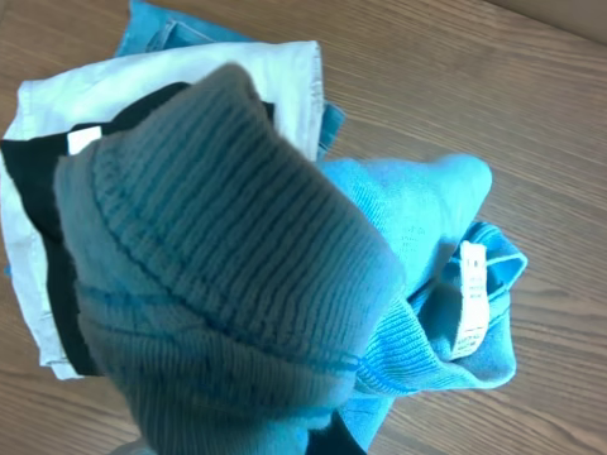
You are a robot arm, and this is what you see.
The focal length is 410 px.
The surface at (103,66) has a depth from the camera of 35.3 centimeters.
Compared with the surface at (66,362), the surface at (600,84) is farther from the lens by 10.9 centimeters.
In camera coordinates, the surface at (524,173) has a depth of 44.1 centimeters.
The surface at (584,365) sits 42.9 centimeters from the camera.
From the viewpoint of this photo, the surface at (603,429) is 42.6 centimeters away.
